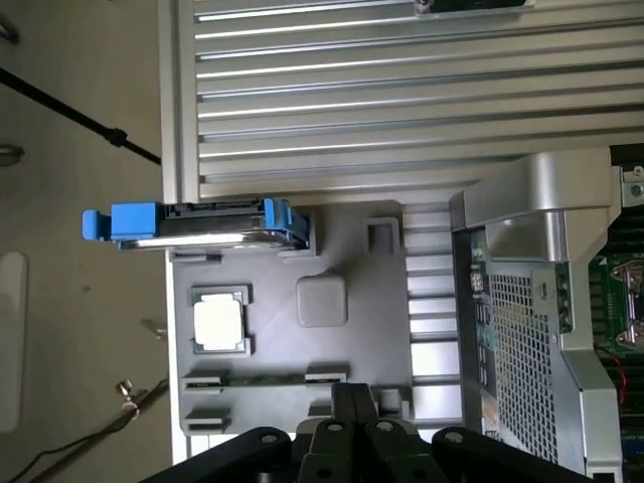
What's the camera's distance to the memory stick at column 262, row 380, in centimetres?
35.3 centimetres.

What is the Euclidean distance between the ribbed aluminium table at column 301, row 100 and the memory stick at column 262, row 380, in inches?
10.4 inches.

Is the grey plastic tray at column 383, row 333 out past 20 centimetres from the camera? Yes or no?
Yes.

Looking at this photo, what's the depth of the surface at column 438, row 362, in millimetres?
360 millimetres.

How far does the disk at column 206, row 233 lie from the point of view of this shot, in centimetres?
22.1 centimetres.

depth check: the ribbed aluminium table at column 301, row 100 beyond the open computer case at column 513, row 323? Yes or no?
Yes.

